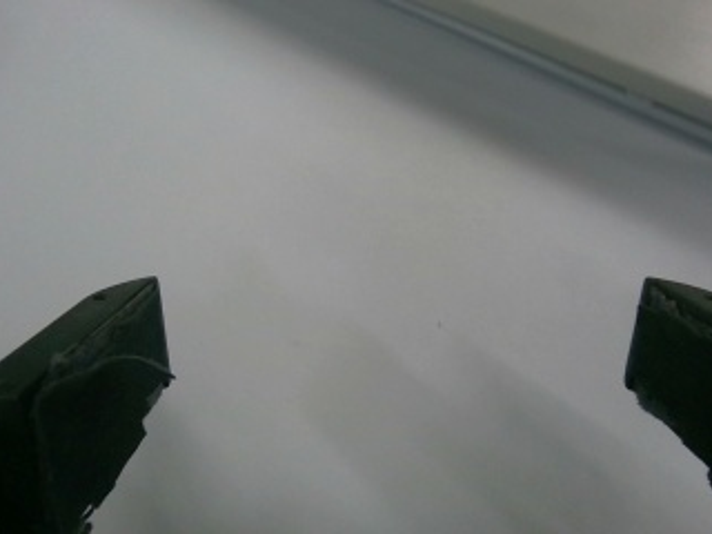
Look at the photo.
> How much distance separates the camera from the point at (32, 41) in centimetres? Reply in plain English.
The depth of the point at (32, 41) is 21.8 cm.
> Estimate the camera's range to the point at (332, 394). (Unit: centimetres) Reply in plain English.
The camera sees the point at (332, 394) at a depth of 13.2 cm.
> please estimate depth for the point at (92, 241)
(Unit: centimetres) Reply in plain English.
The depth of the point at (92, 241) is 16.1 cm.
> How far away from the viewer does the point at (245, 119) sit in centimetres? Reply in plain English.
Relative to the camera, the point at (245, 119) sits at a depth of 18.4 cm.
> how far is the point at (332, 394) from the point at (497, 330) in real life
(Unit: centimetres) Reply in plain English.
The Euclidean distance from the point at (497, 330) to the point at (332, 394) measures 5.0 cm.
> The point at (497, 330) further away than the point at (421, 199)? Write 1 for yes and 0 for no.
0
> Let me know the depth of the point at (70, 34). (Unit: centimetres) Reply in plain English.
From the lens, the point at (70, 34) is about 21.8 cm away.
